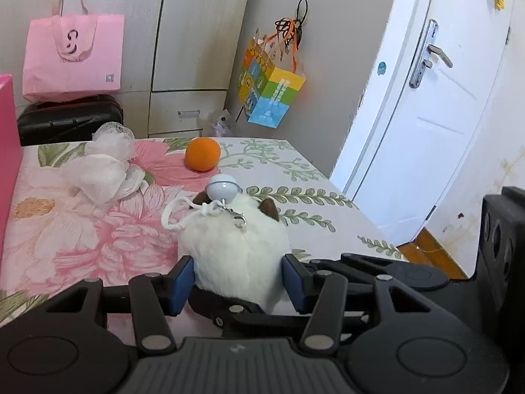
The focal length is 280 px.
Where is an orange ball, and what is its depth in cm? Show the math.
Position in the image: (202, 154)
Edge pixels: (196, 170), (209, 138)
Apparent size = sqrt((209 - 196)**2 + (170 - 138)**2) = 35 px
Real size ~ 4.3 cm
Distance from the camera = focal length * real size / apparent size = 280 * 4.3 / 35 = 34.4 cm
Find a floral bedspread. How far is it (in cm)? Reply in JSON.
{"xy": [61, 240], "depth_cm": 20.5}
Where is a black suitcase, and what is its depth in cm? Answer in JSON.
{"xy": [45, 122], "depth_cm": 63.2}
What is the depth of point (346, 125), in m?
0.656
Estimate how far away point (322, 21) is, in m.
0.651
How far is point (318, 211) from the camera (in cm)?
32.6
